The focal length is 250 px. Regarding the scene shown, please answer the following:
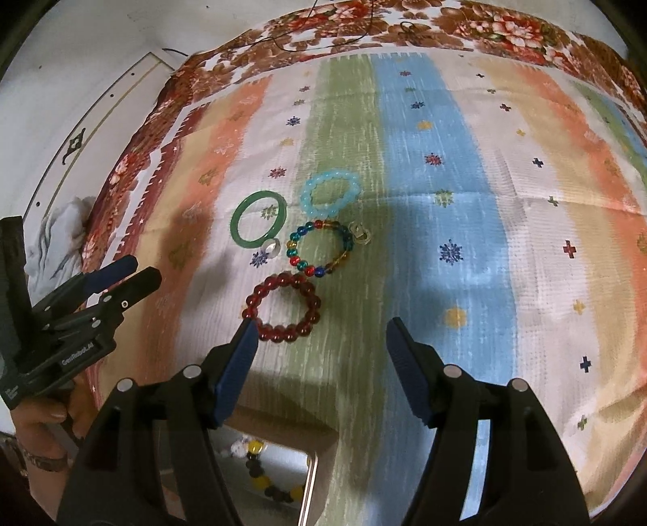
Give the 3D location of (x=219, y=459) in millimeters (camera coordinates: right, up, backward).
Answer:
(-106, -200, -176)

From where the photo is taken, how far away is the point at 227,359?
0.08 metres

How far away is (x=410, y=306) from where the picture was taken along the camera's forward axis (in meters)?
0.20

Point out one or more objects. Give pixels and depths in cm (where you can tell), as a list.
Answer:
- dark red bead bracelet [284,308]
- multicoloured bead bracelet [322,254]
- striped cloth [445,251]: 20.3 cm
- small silver ring [270,248]
- green bangle [259,221]
- light blue bead bracelet [330,195]

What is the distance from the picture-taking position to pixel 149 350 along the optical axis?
24.7cm

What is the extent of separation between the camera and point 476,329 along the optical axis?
0.17 meters

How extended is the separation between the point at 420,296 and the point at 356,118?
259 millimetres

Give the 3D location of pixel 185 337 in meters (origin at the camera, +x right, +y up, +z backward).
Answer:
(-0.157, -0.086, -0.241)

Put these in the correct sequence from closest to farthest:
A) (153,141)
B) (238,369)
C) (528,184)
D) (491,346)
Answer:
(238,369) → (491,346) → (528,184) → (153,141)

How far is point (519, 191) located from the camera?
19.7 centimetres

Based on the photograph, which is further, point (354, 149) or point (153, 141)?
point (153, 141)

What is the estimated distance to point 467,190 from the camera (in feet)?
0.71

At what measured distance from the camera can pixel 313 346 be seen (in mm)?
205

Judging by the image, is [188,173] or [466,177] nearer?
[466,177]

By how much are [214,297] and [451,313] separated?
23.5cm

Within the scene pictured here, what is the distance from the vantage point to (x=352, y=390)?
0.18 meters

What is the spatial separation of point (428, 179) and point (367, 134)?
107mm

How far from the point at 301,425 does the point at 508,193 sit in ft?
0.99
